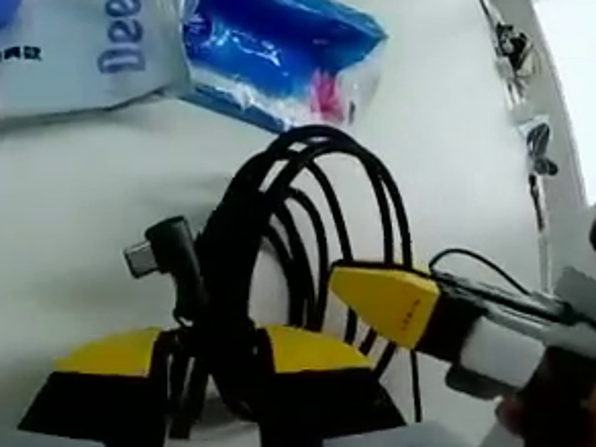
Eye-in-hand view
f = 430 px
Which is closer to where the photo was taken from, the point at column 407, row 315 or the point at column 452, row 139? Answer: The point at column 407, row 315
In this image, is the point at column 37, row 9 over 4 centimeters away from the camera? Return a boolean. Answer: True
What's the camera's distance to the point at column 168, row 190? Round it. Answer: 15 centimeters
In this picture, how far from the camera is the point at column 121, row 125? Round it. Answer: 14 centimeters
